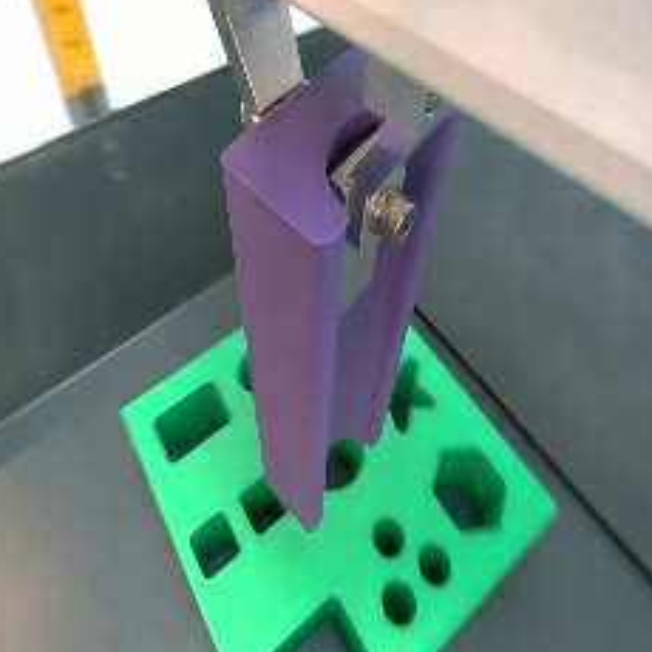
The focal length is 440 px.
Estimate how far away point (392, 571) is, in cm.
28.5
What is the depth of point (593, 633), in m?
0.313
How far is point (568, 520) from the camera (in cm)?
35.1
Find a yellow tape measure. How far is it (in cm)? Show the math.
Location: (58, 43)
Edge pixels: (53, 57), (91, 45)
Size in pixels = √((91 − 53)² + (57 − 45)²) = 40 px
Physical size ≈ 3.1 cm
Distance = focal length × physical size ÷ size in pixels = 440 × 3.1 ÷ 40 = 34.1 cm
